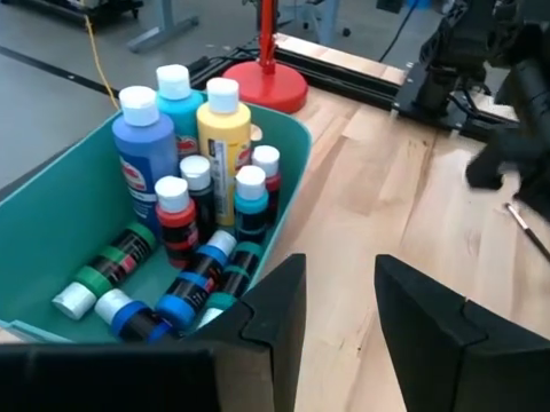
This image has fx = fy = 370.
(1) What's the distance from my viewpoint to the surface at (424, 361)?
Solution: 6.9 centimetres
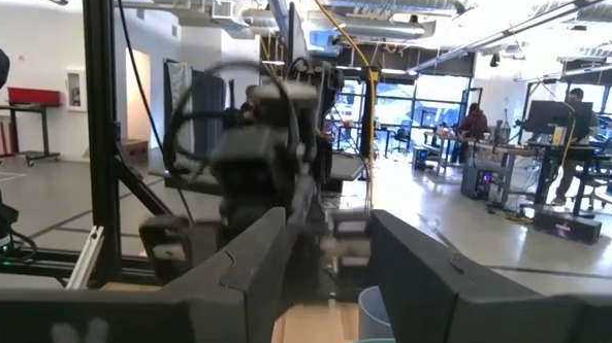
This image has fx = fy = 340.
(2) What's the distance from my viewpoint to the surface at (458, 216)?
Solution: 394.9 centimetres
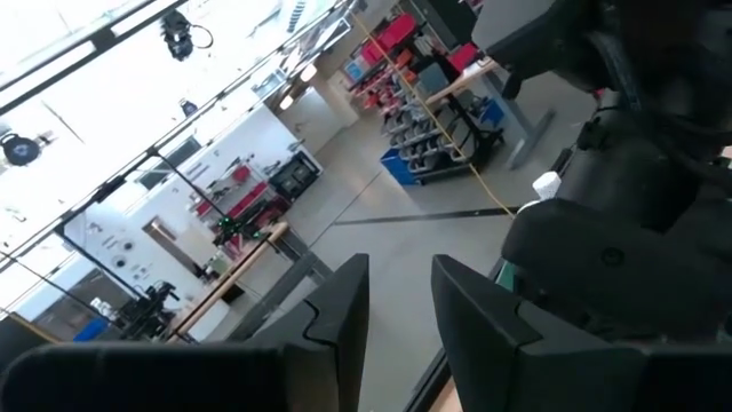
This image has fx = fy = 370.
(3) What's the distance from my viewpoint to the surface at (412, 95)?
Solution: 287.5 centimetres
